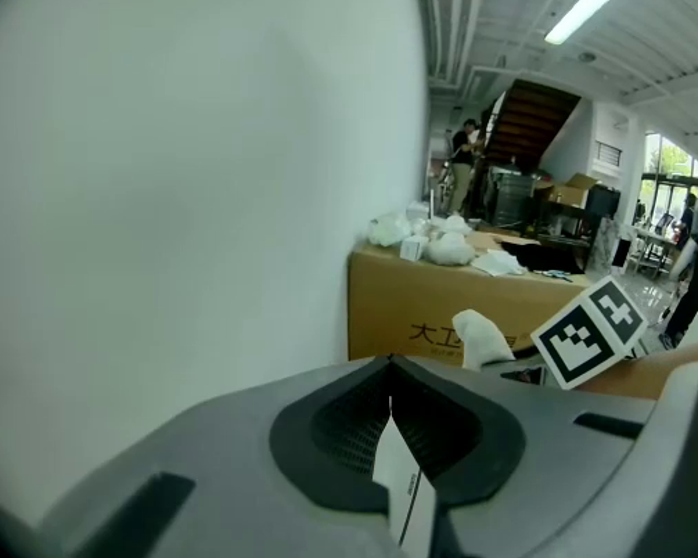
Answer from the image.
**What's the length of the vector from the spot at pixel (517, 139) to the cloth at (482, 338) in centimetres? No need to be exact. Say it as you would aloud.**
four hundred eighty-five centimetres

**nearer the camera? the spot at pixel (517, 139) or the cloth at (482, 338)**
the cloth at (482, 338)

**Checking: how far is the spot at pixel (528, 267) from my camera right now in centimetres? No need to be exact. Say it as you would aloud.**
fifty-three centimetres

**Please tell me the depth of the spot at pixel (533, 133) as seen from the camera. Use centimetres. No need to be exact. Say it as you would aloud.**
two hundred forty-six centimetres

